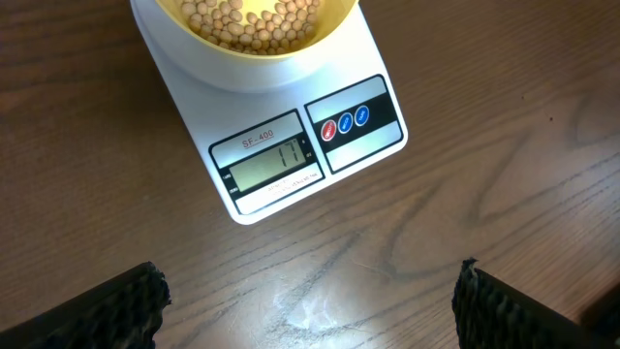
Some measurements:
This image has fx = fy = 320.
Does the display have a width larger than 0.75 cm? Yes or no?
yes
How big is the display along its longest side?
Roughly 5.1 cm.
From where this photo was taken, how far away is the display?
22.4 cm or so.
